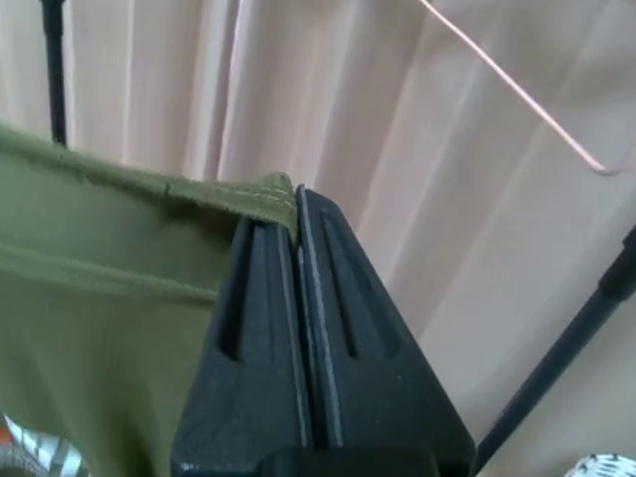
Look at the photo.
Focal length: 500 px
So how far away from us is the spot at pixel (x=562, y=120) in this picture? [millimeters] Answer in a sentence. Measured from the camera, the spot at pixel (x=562, y=120) is 679 millimeters away.
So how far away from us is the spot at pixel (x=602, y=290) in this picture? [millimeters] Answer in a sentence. Measured from the camera, the spot at pixel (x=602, y=290) is 463 millimeters away.
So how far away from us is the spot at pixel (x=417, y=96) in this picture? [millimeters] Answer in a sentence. Measured from the camera, the spot at pixel (x=417, y=96) is 729 millimeters away.
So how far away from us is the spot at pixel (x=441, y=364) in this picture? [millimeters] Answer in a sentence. Measured from the camera, the spot at pixel (x=441, y=364) is 980 millimeters away.
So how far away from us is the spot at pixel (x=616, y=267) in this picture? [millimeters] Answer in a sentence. Measured from the camera, the spot at pixel (x=616, y=267) is 447 millimeters away.
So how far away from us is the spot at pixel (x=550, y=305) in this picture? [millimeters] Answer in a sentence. Measured from the camera, the spot at pixel (x=550, y=305) is 831 millimeters away.
